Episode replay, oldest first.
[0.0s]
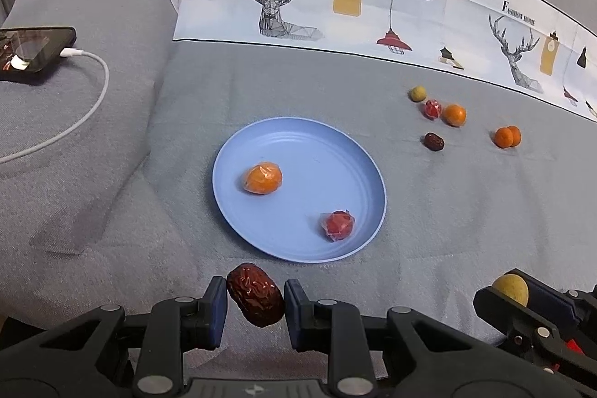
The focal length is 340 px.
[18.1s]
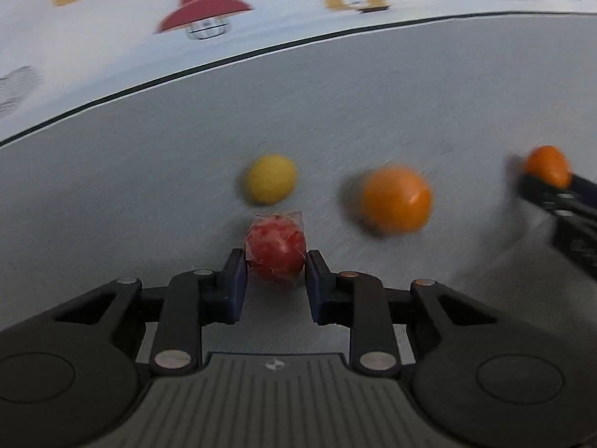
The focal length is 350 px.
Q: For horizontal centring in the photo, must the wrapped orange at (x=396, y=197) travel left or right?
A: Left
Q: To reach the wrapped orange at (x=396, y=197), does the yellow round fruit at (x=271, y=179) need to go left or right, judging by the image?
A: Right
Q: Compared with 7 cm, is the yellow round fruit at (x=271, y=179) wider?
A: No
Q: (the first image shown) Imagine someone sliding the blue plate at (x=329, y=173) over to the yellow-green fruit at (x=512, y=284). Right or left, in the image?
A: Right
